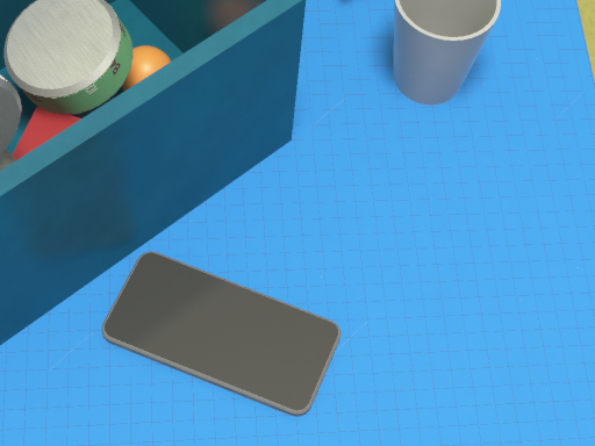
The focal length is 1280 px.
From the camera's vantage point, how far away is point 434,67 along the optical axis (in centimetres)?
94.8

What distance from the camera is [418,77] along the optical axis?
96.7 centimetres

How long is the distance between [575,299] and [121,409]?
0.33 m

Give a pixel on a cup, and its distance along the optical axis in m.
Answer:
(445, 12), 0.990 m

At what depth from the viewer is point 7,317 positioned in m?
0.86

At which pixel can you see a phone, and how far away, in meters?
(222, 333), 0.886 meters

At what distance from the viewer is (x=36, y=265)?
2.740 feet

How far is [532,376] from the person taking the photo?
0.89 meters

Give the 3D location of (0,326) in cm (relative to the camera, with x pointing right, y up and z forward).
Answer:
(-19.7, -6.9, 86.2)

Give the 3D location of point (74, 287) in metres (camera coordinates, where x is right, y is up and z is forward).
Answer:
(-0.154, -0.045, 0.898)

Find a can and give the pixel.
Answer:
[69, 51]

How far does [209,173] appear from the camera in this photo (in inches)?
36.15

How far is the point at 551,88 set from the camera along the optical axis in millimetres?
1017

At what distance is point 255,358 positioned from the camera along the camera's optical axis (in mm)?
879

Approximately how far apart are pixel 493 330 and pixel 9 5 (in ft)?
1.38
